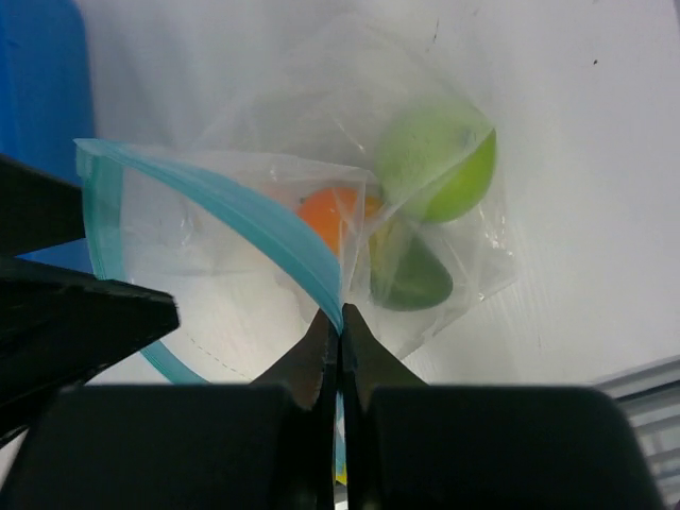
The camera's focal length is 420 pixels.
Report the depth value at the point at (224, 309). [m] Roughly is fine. About 0.34 meters.
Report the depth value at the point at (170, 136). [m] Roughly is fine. About 0.33 meters.
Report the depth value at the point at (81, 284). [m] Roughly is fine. About 0.12 meters.
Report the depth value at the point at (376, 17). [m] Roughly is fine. About 0.31 meters.
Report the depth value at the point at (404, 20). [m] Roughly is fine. About 0.31 meters.
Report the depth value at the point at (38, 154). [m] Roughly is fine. About 0.23 meters.
